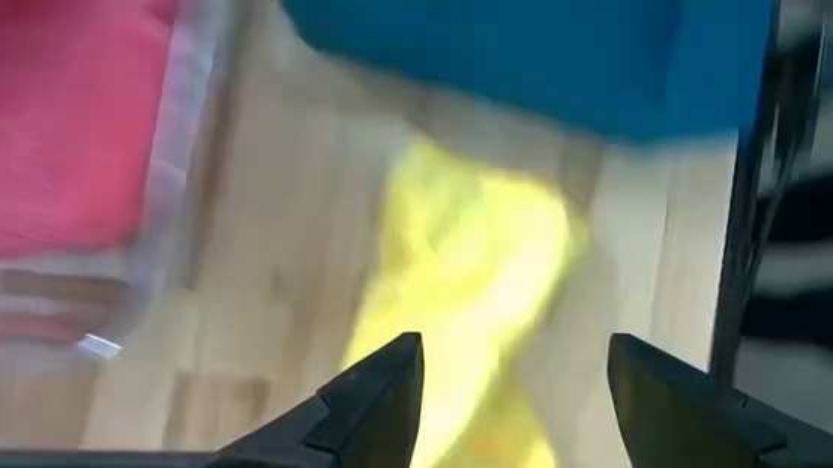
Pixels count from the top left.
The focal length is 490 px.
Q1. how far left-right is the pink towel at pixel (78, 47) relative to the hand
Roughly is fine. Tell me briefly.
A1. Maybe 201mm left.

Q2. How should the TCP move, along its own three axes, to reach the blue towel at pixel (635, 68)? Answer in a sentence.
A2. You'd move 96mm right, 75mm up and 259mm forward.

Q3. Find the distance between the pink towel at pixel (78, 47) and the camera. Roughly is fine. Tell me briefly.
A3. Somewhere near 229mm.

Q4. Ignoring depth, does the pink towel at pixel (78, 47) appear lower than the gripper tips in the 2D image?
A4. No.

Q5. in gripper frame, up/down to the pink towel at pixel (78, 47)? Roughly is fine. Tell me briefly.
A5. 79mm up relative to the gripper axis.

